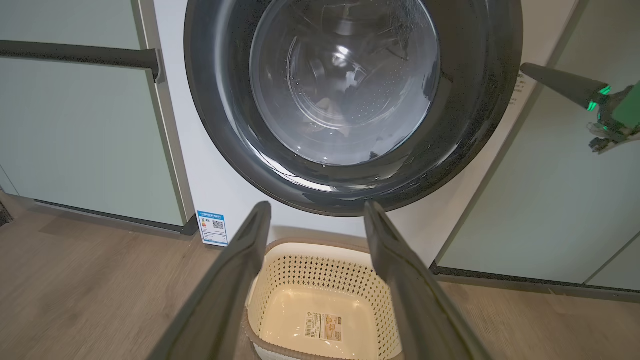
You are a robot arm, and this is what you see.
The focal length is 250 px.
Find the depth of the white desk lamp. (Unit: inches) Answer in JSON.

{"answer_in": null}

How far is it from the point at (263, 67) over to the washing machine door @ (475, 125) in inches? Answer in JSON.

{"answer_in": 13.9}

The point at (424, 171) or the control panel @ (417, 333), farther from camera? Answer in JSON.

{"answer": null}

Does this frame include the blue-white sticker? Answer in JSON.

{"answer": true}

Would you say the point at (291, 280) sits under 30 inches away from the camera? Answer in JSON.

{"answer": true}

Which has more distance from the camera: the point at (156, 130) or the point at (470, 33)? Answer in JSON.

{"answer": "point at (156, 130)"}

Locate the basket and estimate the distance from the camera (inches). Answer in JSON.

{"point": [300, 269], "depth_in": 22.9}

